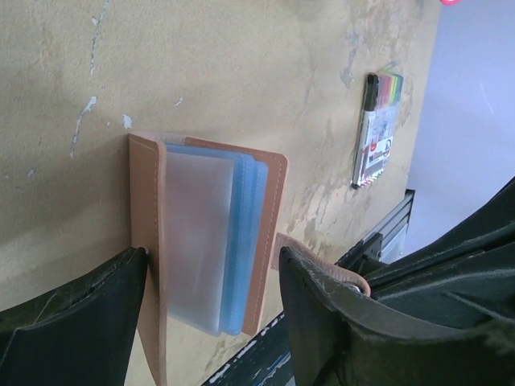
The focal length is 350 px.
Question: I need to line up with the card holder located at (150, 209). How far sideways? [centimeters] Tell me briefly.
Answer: 2.8 cm left, roughly.

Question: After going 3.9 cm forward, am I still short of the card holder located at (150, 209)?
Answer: no

